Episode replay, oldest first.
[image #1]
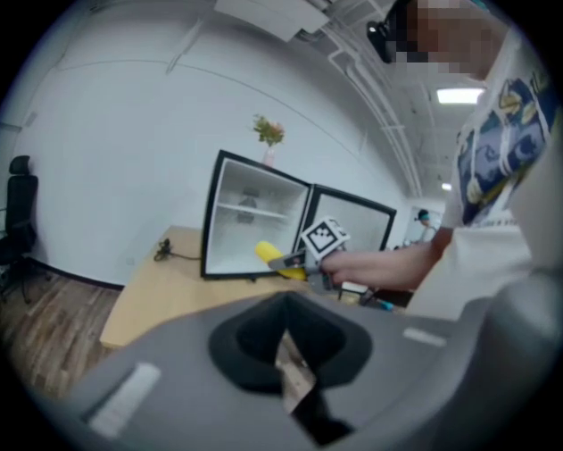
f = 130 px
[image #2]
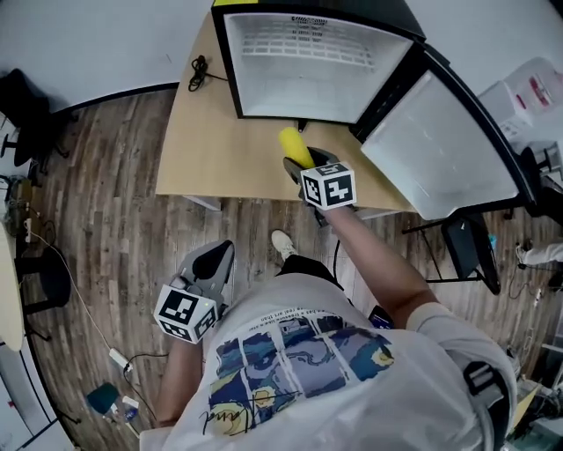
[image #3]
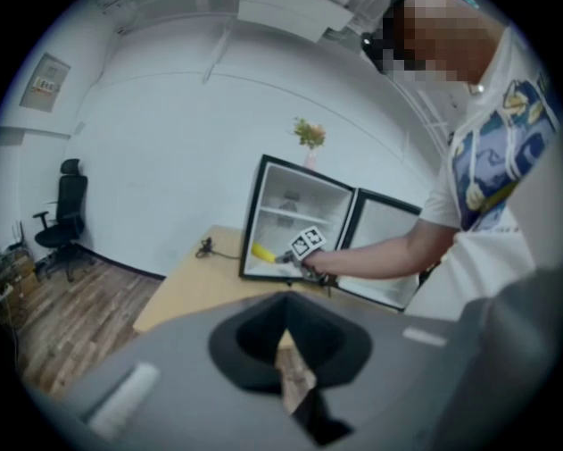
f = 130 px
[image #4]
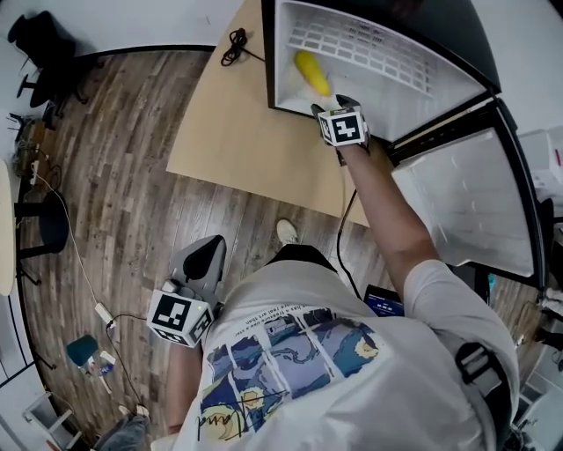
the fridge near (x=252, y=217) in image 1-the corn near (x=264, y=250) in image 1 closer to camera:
the corn
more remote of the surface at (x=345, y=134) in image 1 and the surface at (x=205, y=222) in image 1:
the surface at (x=345, y=134) in image 1
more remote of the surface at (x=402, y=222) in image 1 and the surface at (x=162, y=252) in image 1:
the surface at (x=402, y=222) in image 1
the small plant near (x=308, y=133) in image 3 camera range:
22.4 inches
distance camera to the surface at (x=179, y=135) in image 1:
30.2 inches
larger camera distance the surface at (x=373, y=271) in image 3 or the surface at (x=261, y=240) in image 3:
the surface at (x=261, y=240) in image 3
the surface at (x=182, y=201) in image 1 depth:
35.6 inches
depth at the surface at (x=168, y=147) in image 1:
29.6 inches
